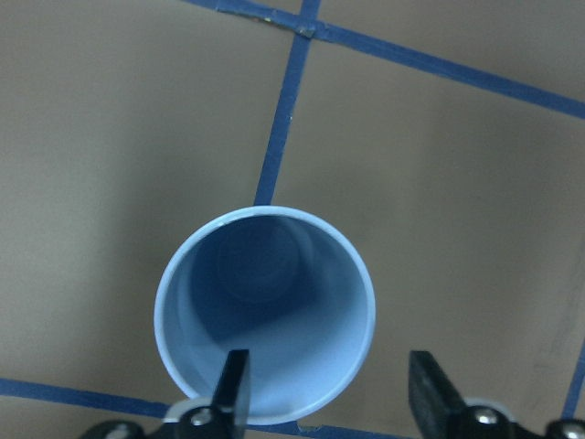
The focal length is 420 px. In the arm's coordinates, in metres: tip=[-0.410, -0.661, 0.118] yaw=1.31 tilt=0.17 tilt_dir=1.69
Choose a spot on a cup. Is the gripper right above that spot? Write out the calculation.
Cup: at (267, 281)
Spot straight below the gripper: (315, 351)
Offset right in the picture ≈ -0.014 m
Offset up in the picture ≈ 0.016 m
Picture right, in the arm's axes = (cos(yaw), sin(yaw)) = (cos(1.31), sin(1.31)) = (0.258, 0.966)
Picture up, in the arm's axes = (-sin(yaw), cos(yaw)) = (-0.966, 0.258)
Move = offset right × picture right + offset up × picture up = -0.014 × (0.258, 0.966) + 0.016 × (-0.966, 0.258) = (-0.019, -0.009) m
New position = tip + move = (-0.410, -0.661) + (-0.019, -0.009) = (-0.429, -0.670) m
Length of the move = √((-0.019)² + (-0.009)²) = 0.021 m
Lined up (within 0.02 m)? 0.021 ≥ 0.02, so no
